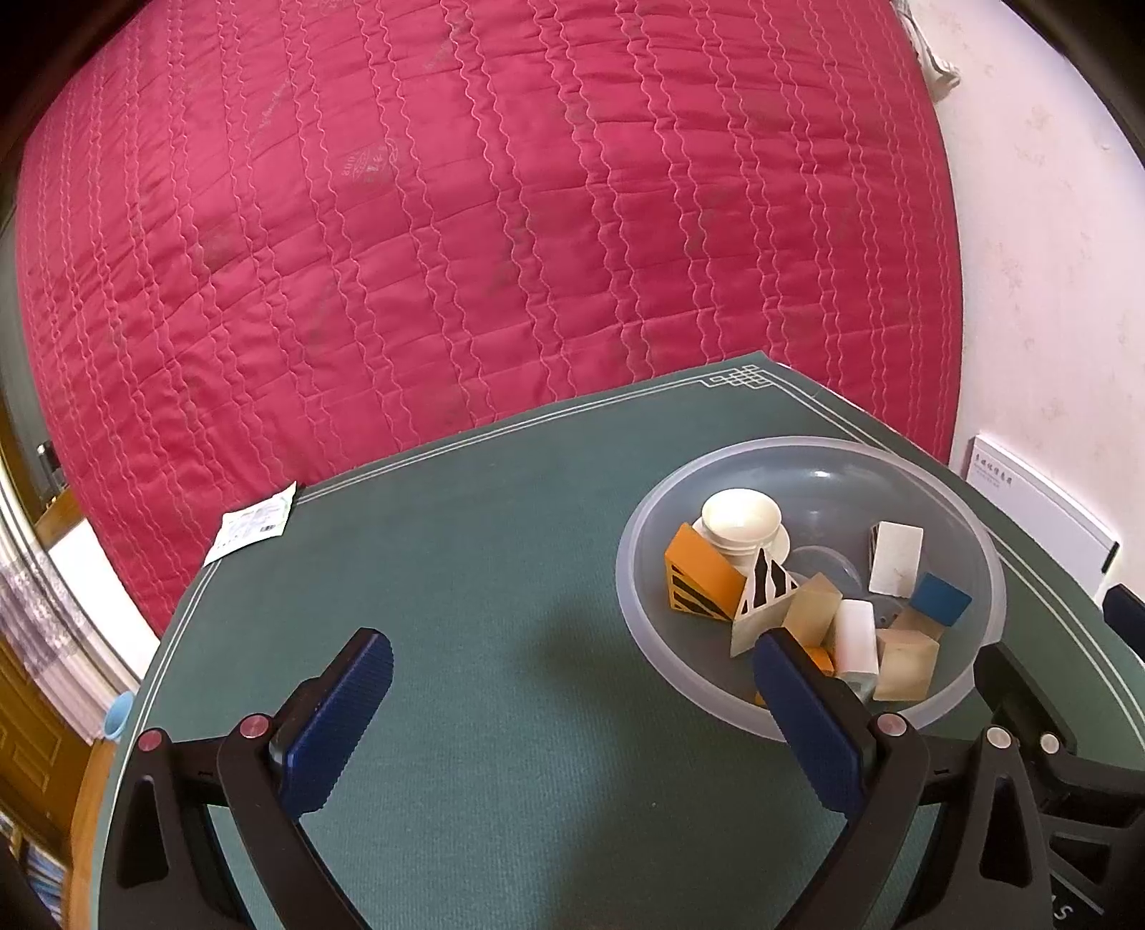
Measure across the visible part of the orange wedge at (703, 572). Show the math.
Actual size ≈ 3.8 cm
Edge pixels: (690, 614), (712, 546)
Size in pixels = √((712 − 690)² + (614 − 546)²) = 71 px
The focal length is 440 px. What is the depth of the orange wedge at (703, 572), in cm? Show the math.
Distance from the camera = focal length × actual size ÷ size in pixels = 440 × 3.8 ÷ 71 = 23.5 cm
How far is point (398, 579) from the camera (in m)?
0.32
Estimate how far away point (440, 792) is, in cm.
17.2
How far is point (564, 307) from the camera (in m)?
0.47
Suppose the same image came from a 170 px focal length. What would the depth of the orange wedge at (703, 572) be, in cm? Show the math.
Distance from the camera = focal length × actual size ÷ size in pixels = 170 × 3.8 ÷ 71 = 9.1 cm
